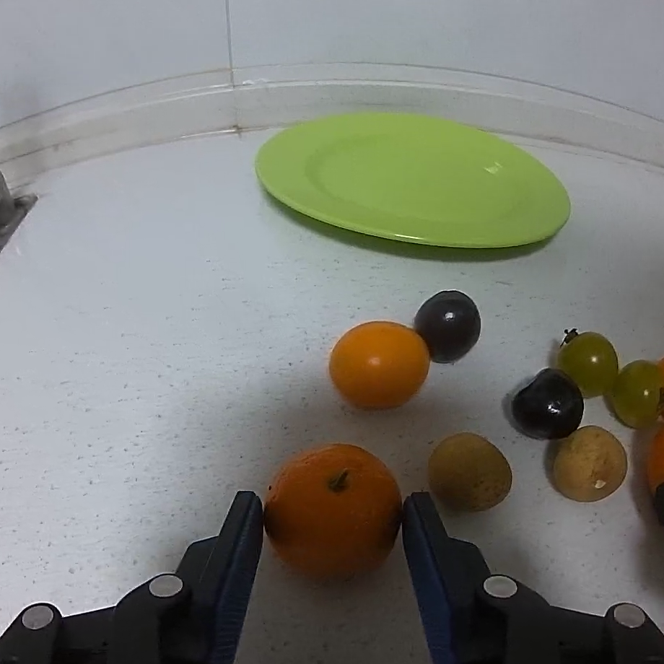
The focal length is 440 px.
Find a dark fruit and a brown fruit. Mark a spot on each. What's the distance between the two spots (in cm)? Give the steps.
Dark fruit: at (447, 322), depth ≈ 16.9 cm
Brown fruit: at (471, 475), depth ≈ 12.8 cm
Offset across the image ≈ 5.3 cm
Depth offset = 16.9 - 12.8 = 4.1 cm
Straight-line distance = √(offset across the image² + depth offset²) = √(5.3² + 4.1²) = 6.7 cm
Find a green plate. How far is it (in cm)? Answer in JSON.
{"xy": [399, 176], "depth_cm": 28.3}
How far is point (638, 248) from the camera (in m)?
0.259
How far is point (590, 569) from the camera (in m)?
0.127
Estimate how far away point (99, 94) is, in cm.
30.5
